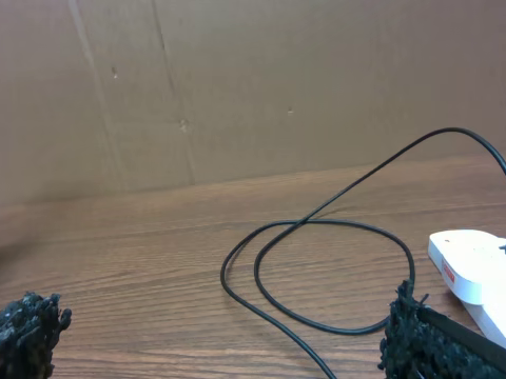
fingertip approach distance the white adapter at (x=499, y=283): 139 millimetres.
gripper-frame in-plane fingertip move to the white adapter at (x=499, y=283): 212 millimetres to the right, 106 millimetres down.
